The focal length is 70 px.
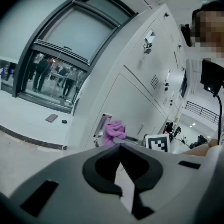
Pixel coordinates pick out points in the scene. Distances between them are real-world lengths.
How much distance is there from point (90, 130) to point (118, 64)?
0.25m

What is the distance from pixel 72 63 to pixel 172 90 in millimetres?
1148

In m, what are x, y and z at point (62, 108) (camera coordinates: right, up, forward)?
(-0.691, 0.049, 0.823)

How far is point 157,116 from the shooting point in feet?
1.62

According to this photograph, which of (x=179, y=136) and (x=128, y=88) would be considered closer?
(x=128, y=88)

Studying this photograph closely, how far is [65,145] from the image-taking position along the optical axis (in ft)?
2.21

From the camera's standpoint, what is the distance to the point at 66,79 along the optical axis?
736mm

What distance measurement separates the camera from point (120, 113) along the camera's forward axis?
0.27 metres

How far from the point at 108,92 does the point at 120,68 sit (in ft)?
0.29

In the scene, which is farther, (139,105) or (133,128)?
(133,128)

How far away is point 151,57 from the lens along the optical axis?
21.9 cm

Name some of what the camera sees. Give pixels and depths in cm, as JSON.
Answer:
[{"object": "cloth", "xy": [113, 131], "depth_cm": 23.8}]

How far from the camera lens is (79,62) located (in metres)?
0.66

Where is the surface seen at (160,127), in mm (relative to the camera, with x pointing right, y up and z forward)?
(632, -208, 722)

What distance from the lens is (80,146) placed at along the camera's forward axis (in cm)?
24.9

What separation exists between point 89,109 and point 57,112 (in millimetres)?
827

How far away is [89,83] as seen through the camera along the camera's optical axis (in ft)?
1.23
